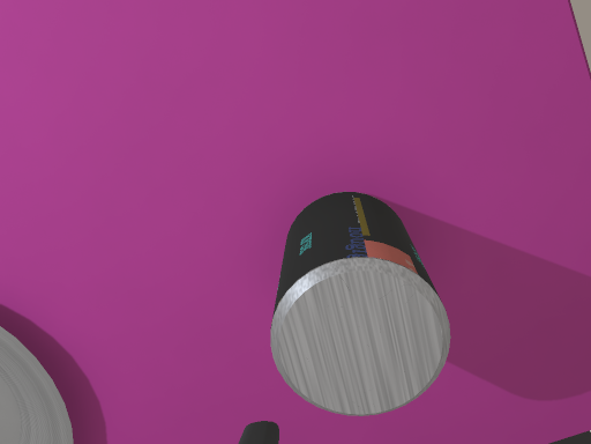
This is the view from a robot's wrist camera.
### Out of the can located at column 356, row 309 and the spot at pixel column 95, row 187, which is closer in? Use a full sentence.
Looking at the can located at column 356, row 309 and the spot at pixel column 95, row 187, what sits nearer the lens is the can located at column 356, row 309.

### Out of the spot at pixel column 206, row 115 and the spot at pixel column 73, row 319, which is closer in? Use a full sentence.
Looking at the spot at pixel column 206, row 115 and the spot at pixel column 73, row 319, what sits nearer the lens is the spot at pixel column 206, row 115.

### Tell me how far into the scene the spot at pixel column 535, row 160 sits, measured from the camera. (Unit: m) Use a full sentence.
Looking through the camera, the spot at pixel column 535, row 160 is about 0.292 m away.

